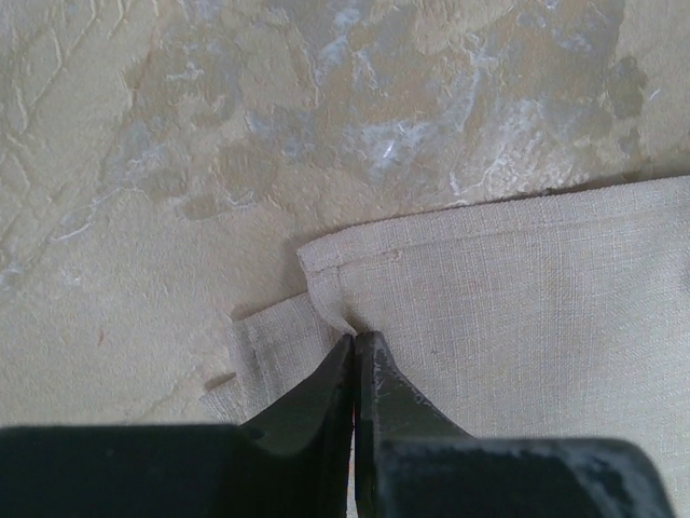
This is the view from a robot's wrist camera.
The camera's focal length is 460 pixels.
Q1. Compute the depth difference, the spot at x=689, y=259 minus the spot at x=112, y=459. (Unit: cm)
A1. 12.1

Q2. Not the pixel distance, the real one: how far is the spot at x=672, y=59 from the spot at x=643, y=435? (Unit: cm)
A2. 14.1

Q3. Let me know the depth of the spot at x=294, y=331. (Unit: cm)
A3. 15.4

